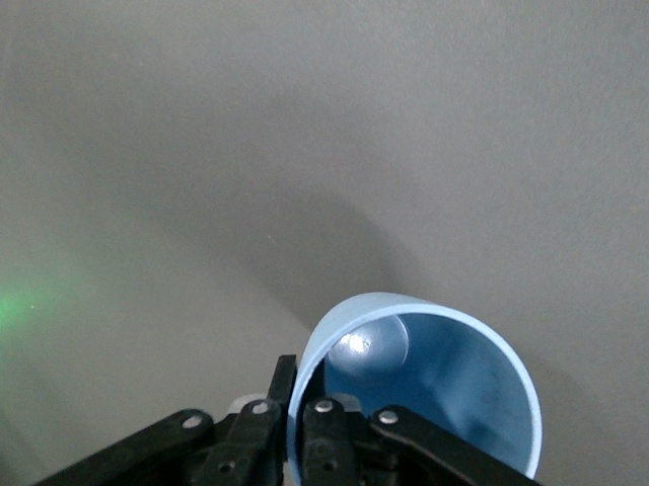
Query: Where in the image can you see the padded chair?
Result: not in this picture
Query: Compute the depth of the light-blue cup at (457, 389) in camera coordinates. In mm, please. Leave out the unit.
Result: 172
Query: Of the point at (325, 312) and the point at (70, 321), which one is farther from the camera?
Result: point at (70, 321)
